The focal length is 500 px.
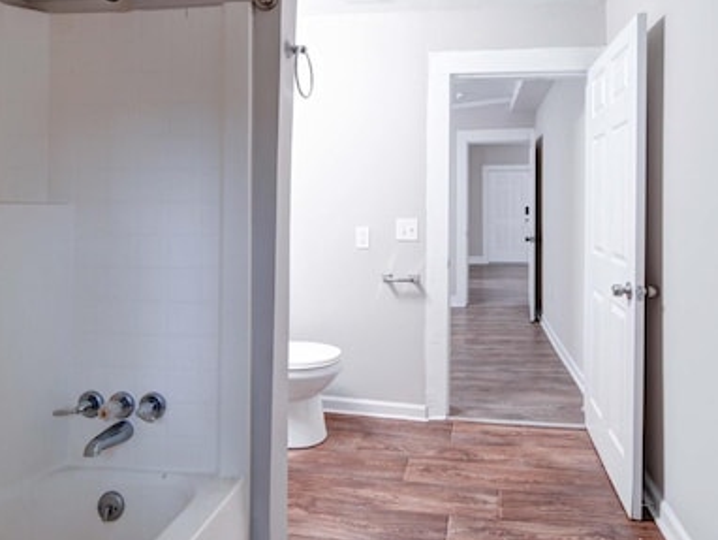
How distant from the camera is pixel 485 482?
88.8 inches

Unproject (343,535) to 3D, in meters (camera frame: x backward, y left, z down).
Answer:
(-1.98, 0.04, 0.95)

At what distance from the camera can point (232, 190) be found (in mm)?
1506

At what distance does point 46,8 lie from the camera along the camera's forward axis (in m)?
1.64

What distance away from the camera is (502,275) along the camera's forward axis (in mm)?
7891

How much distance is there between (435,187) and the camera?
269 cm

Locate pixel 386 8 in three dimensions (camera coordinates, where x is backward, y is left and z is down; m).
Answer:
(-2.60, -0.16, -1.47)

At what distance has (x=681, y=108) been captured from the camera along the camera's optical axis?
62.2 inches

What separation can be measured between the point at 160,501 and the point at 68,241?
2.73ft

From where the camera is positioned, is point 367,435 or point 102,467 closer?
point 102,467

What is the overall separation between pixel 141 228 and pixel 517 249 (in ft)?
25.4

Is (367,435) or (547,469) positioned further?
(367,435)

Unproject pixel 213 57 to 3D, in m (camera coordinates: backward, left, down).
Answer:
(-1.49, 0.44, -0.66)

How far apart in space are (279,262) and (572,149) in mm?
3010

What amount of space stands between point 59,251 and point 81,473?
0.67 meters

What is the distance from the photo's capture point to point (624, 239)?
1936mm

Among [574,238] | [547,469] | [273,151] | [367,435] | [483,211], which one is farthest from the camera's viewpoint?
[483,211]

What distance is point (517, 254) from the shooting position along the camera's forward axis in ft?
28.0

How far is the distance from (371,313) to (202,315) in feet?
4.73

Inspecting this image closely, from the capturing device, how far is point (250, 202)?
150cm

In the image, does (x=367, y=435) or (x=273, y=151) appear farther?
(x=367, y=435)

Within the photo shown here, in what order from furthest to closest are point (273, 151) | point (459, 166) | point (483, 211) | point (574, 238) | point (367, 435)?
point (483, 211) > point (459, 166) > point (574, 238) > point (367, 435) > point (273, 151)

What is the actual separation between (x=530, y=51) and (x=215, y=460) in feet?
7.77
